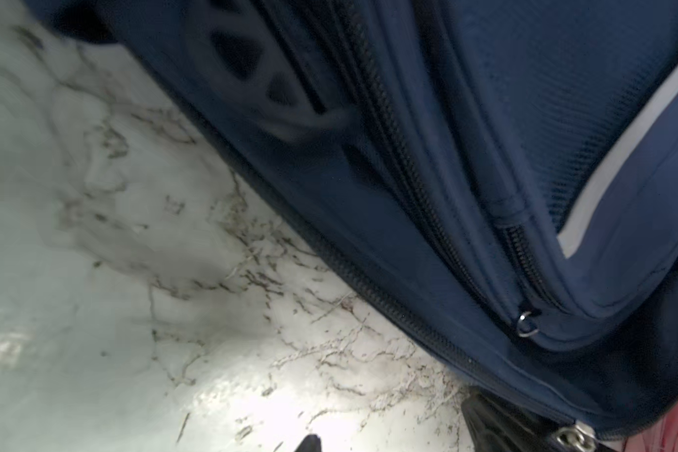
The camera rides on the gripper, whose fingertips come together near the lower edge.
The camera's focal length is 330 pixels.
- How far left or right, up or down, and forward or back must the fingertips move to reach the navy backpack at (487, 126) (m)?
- right: 0.025 m / up: 0.078 m / forward: 0.027 m
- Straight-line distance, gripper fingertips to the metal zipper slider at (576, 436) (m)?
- 0.072 m
